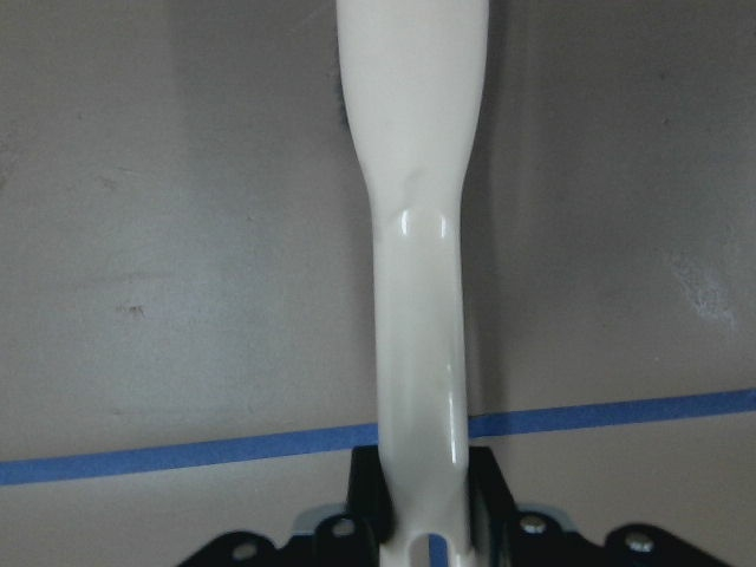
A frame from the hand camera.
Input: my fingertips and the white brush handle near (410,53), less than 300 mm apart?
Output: yes
